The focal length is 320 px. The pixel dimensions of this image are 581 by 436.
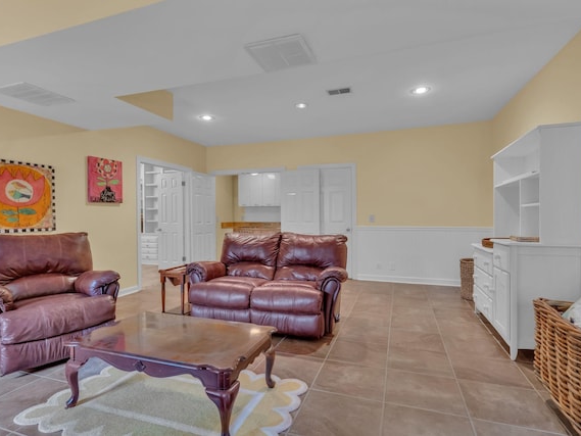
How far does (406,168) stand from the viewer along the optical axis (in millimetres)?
5187

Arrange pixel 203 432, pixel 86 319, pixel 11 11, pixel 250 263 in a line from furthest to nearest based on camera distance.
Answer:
1. pixel 250 263
2. pixel 86 319
3. pixel 11 11
4. pixel 203 432

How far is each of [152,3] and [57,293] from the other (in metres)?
2.55

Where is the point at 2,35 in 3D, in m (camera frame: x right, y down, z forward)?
(-1.87, -1.19, 2.00)

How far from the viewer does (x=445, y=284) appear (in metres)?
4.99

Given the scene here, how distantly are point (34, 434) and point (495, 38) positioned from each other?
399 cm

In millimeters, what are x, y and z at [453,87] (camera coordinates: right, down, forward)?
(1801, -1444, 3549)

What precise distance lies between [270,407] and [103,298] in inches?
67.7

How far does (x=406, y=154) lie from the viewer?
5.18 metres

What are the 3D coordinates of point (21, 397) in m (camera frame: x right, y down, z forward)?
(-1.65, 1.10, 1.89)

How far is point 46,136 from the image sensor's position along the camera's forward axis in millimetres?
3469

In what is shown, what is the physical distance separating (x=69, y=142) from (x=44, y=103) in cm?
84

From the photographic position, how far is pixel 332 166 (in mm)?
5569

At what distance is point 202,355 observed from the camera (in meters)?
1.63

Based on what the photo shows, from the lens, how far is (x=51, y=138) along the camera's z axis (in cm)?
352

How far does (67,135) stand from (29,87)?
1.21 metres

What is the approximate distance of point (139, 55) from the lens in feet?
6.99

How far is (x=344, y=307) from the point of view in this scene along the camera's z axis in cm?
384

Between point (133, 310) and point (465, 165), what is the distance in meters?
5.06

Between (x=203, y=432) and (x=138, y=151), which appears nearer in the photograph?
(x=203, y=432)

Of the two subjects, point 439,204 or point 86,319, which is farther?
point 439,204

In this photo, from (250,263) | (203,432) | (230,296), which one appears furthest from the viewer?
(250,263)

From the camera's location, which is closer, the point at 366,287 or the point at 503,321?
the point at 503,321
